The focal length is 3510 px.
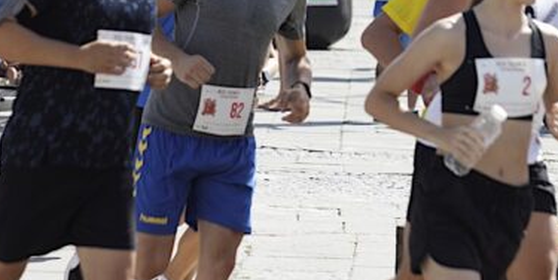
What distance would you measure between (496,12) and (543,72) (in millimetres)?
225

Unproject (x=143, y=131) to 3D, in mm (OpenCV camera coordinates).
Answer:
(-469, -28, 12149)

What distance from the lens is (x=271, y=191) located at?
20.7 meters

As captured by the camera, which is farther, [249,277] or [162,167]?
[249,277]

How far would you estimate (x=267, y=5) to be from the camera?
11767 mm

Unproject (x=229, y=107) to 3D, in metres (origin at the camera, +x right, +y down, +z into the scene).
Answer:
(-0.16, -0.11, 11.73)

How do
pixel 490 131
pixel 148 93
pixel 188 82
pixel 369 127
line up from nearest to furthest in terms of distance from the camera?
pixel 490 131
pixel 188 82
pixel 148 93
pixel 369 127

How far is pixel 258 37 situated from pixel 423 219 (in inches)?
84.9

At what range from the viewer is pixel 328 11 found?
132 ft

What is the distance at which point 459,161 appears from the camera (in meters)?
9.43

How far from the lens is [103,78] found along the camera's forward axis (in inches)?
392

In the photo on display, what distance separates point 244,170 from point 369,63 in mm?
26587

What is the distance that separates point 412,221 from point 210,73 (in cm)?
142

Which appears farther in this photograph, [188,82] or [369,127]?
[369,127]

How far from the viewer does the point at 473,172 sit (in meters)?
9.70

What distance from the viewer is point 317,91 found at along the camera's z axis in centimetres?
3230

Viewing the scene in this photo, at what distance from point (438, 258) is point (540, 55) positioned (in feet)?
2.37

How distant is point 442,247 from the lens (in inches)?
375

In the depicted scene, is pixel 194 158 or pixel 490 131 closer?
pixel 490 131

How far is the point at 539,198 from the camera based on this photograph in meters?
10.3

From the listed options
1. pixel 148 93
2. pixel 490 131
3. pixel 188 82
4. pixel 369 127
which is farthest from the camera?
pixel 369 127

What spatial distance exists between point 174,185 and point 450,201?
90.0 inches

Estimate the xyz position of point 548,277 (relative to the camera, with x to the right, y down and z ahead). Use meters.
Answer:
(0.79, 0.40, 10.24)
